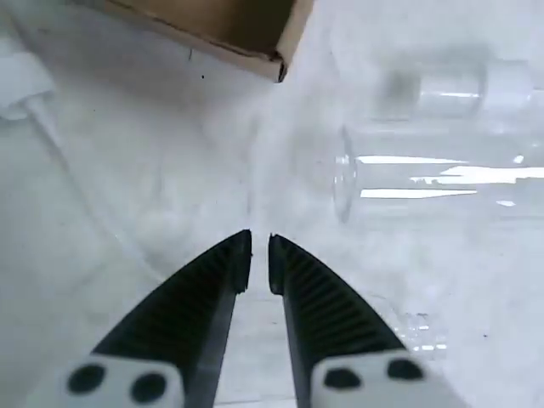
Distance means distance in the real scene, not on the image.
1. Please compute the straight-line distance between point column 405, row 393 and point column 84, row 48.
Approximately 175 millimeters.
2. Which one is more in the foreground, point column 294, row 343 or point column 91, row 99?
That would be point column 294, row 343.
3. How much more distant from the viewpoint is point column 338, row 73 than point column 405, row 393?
94 millimeters farther.
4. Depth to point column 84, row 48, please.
Point column 84, row 48 sits about 165 millimeters away.
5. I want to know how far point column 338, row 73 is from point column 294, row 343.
approx 117 millimeters
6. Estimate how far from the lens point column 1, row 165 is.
Depth: 171 millimeters.
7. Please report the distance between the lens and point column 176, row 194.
Roughly 172 millimeters from the viewpoint.
